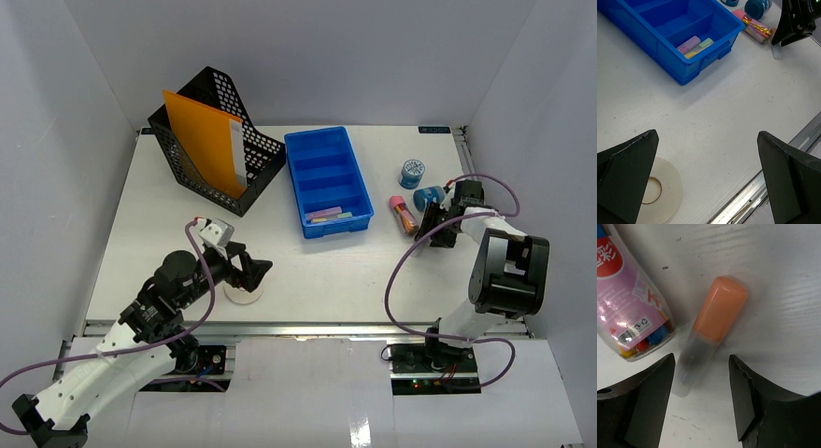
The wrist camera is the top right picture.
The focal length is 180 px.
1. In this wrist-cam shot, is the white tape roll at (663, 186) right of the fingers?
nope
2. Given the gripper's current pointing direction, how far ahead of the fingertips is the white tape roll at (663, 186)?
That'd be 0.6 inches.
